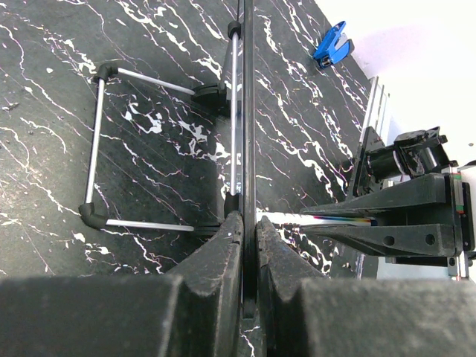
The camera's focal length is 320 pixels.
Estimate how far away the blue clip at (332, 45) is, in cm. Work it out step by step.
Physical span ≈ 6.0 cm
Opposite edges: (325, 34), (342, 59)
Span in pixels = √((342 - 325)² + (59 - 34)²) = 30 px
Distance = focal length · physical span / span in pixels = 320 · 6.0 / 30 = 64.0 cm
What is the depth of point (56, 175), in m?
0.26
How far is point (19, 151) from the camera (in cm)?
24.3
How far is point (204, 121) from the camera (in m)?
0.38
